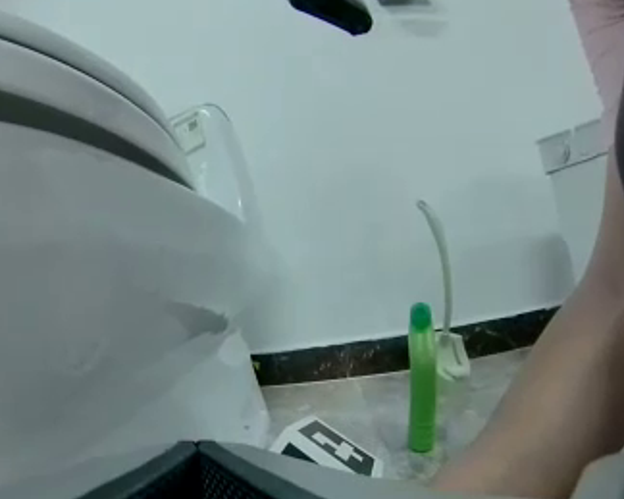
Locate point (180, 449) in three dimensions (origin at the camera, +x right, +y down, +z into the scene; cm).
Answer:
(-4.1, 7.0, 7.9)

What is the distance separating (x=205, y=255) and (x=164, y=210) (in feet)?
0.241

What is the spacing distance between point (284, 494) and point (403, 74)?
0.982 meters

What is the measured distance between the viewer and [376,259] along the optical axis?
78.9 centimetres

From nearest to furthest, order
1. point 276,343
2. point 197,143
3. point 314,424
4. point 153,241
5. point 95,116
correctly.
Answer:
1. point 95,116
2. point 153,241
3. point 314,424
4. point 197,143
5. point 276,343

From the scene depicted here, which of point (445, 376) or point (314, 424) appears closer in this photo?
point (314, 424)

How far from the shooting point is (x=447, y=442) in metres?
0.468

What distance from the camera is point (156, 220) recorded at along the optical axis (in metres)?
0.157

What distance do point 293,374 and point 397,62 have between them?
91.3 centimetres

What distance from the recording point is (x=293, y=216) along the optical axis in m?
0.779

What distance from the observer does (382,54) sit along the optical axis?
2.706ft

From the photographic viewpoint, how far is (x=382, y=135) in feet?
2.655

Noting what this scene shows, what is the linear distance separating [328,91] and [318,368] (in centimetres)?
74.3

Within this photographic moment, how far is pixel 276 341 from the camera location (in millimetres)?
759

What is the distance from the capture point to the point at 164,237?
0.543 feet

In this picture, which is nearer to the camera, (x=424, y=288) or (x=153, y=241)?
(x=153, y=241)

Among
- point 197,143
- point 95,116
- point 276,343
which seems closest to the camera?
point 95,116

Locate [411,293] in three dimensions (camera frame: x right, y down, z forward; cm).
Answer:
(25.9, 10.8, 79.1)

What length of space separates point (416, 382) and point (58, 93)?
51.7 centimetres

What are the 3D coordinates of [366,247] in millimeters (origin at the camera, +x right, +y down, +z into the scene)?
(139, -6, 789)

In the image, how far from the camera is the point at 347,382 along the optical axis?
74.2cm

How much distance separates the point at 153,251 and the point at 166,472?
0.411ft
